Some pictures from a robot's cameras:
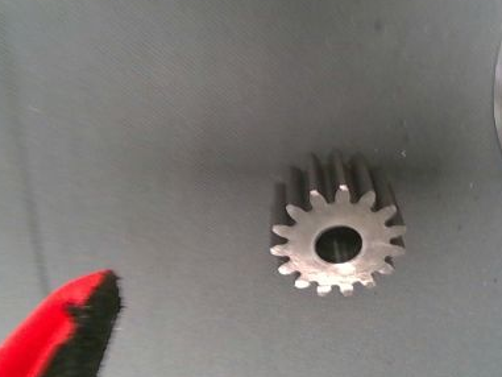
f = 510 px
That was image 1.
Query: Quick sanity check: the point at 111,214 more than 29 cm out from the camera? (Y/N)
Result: N.
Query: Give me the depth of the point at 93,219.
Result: 18.3 cm.
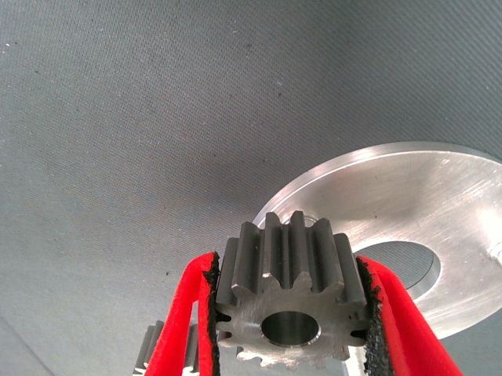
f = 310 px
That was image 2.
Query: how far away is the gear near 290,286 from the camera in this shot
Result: 7.3 cm.
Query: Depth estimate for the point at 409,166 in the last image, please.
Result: 10.6 cm.
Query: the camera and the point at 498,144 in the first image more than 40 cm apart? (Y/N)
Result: N.
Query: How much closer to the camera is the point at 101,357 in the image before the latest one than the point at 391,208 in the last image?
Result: 2.6 cm.
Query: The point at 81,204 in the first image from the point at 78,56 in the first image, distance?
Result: 5.3 cm.
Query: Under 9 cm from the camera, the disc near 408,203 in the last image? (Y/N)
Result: N.
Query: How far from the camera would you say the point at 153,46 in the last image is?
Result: 9.2 cm.
